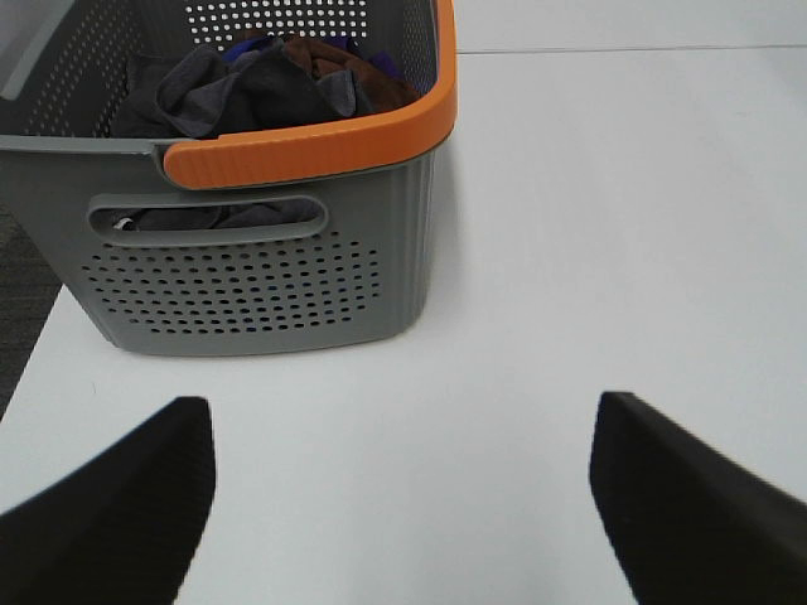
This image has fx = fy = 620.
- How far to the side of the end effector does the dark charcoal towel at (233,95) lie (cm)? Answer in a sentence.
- Taken left-right from the claw, the dark charcoal towel at (233,95) is located 10.2 cm to the left.
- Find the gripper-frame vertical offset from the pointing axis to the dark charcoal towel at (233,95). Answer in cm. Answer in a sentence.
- In the eye-in-hand camera, the up/down gap between the gripper's aim and the dark charcoal towel at (233,95) is 3.8 cm up.
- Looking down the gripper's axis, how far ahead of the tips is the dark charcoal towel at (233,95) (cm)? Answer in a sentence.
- Depth-wise, along the approach, the dark charcoal towel at (233,95) lies in front of the fingers by 31.4 cm.
